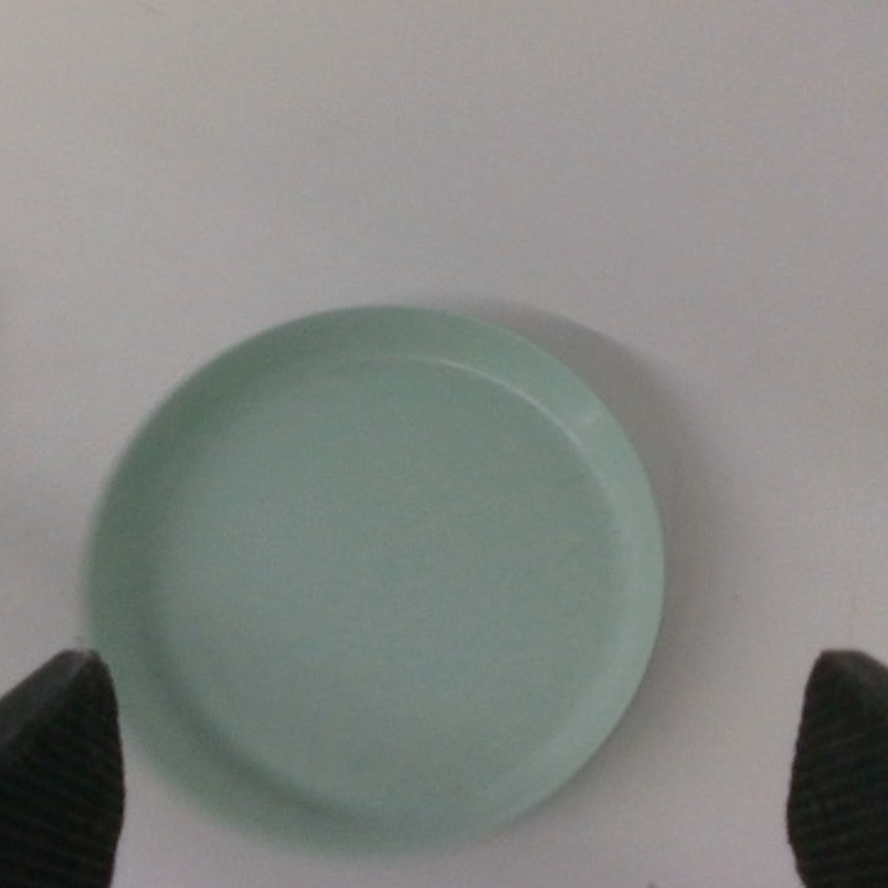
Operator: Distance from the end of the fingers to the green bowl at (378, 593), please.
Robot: 25.3cm
